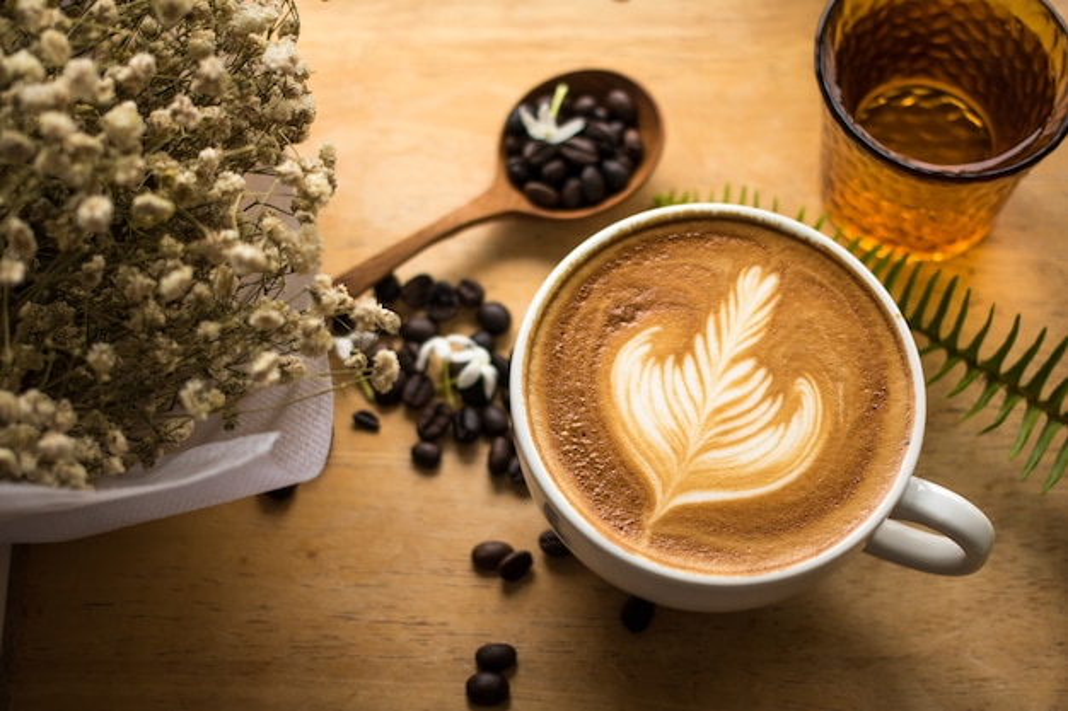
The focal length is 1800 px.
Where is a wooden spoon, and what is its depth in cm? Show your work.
Position in the image: (512, 193)
Edges: (348, 289), (655, 104)
Size in pixels = sqrt((655 - 348)^2 + (289 - 104)^2) = 358 px
Real size ≈ 10.9 cm
Distance from the camera = focal length * real size / size in pixels = 1800 * 10.9 / 358 = 54.8 cm
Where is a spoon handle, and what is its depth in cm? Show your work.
Position in the image: (425, 239)
Edges: (335, 282), (505, 195)
Size in pixels = sqrt((505 - 335)^2 + (282 - 195)^2) = 191 px
Real size ≈ 5.8 cm
Distance from the camera = focal length * real size / size in pixels = 1800 * 5.8 / 191 = 54.7 cm
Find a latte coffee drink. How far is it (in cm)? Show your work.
Position in the image: (717, 396)
Edges: (529, 338), (905, 450)
Size in pixels = sqrt((905 - 529)^2 + (450 - 338)^2) = 392 px
Real size ≈ 10.4 cm
Distance from the camera = focal length * real size / size in pixels = 1800 * 10.4 / 392 = 47.8 cm
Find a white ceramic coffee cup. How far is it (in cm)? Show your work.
Position in the image: (879, 534)
Edges: (514, 360), (981, 565)
Size in pixels = sqrt((981 - 514)^2 + (565 - 360)^2) = 510 px
Real size ≈ 13.2 cm
Distance from the camera = focal length * real size / size in pixels = 1800 * 13.2 / 510 = 46.6 cm
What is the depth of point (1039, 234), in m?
0.56
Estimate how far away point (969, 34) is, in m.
0.54
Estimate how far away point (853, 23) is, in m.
0.53
